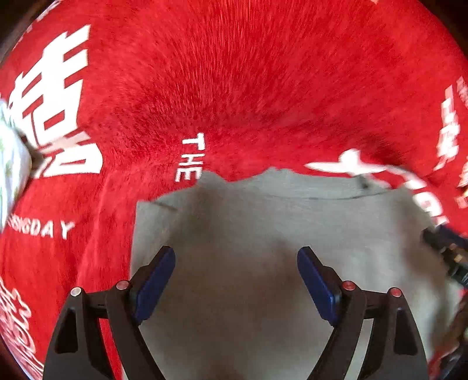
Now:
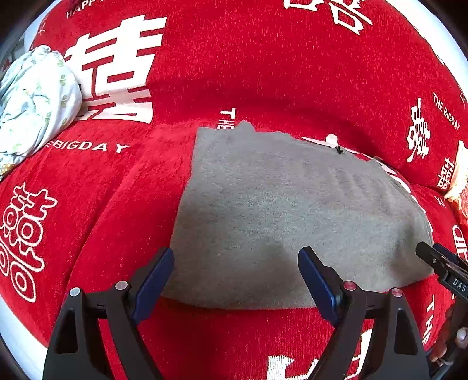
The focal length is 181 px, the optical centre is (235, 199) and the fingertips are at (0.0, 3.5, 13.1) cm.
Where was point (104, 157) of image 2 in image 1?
[52, 248]
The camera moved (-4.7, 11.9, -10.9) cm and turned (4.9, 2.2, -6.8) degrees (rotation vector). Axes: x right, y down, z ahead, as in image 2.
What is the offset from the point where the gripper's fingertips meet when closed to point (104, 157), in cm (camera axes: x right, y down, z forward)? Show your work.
Same point in image 1: (52, 248)
Lens distortion: too large to triangulate
Estimated depth ≈ 24.0 cm
Right of the camera ≈ -22.2 cm
Down from the camera ≈ -7.1 cm
Offset = (right, down, depth) − fingertips = (-22.2, -7.1, 24.0) − (0.0, 3.5, 13.1) = (-22.2, -10.6, 10.9) cm
Between the fingers? no
